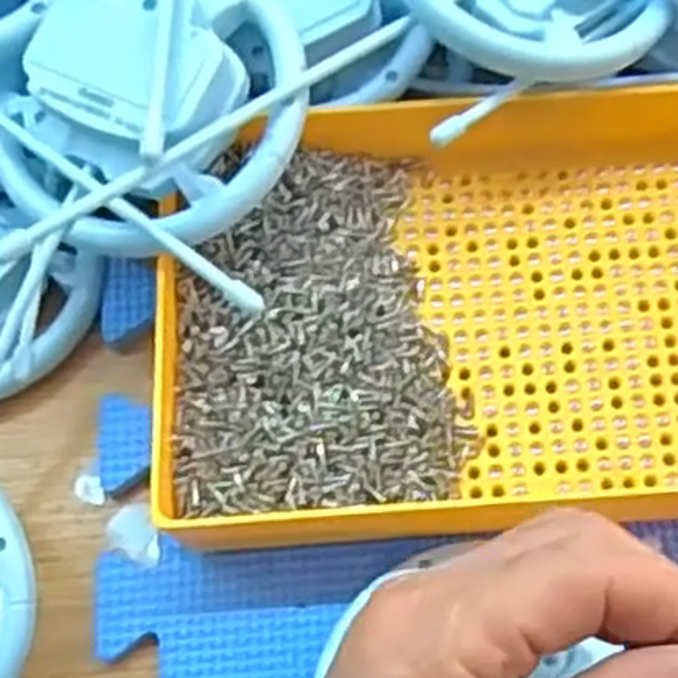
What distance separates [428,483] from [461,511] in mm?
14

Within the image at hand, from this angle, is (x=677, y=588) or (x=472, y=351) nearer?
(x=677, y=588)

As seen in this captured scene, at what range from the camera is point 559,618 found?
196 mm

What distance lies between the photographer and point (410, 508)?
31.4 centimetres

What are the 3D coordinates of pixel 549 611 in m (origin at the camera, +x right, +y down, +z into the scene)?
(0.042, 0.054, 0.196)

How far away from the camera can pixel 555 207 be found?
0.37 meters

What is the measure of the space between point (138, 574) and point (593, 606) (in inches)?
6.89

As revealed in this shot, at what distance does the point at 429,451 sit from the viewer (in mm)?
324

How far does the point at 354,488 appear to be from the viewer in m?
0.31

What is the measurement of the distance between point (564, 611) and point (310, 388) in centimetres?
14.6

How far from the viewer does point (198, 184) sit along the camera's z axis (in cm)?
32.9

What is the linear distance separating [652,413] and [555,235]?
0.07 m

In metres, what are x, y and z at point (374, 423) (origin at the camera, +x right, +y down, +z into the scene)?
(0.012, 0.027, 0.324)

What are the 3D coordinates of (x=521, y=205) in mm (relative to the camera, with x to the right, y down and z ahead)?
(66, -47, 373)

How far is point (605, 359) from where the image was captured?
1.117 feet

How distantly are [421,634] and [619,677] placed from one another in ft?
0.14

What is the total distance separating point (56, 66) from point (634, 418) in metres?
0.21

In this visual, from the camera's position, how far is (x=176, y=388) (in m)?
0.33

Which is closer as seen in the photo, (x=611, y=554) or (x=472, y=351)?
(x=611, y=554)

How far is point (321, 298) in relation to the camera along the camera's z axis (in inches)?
13.49
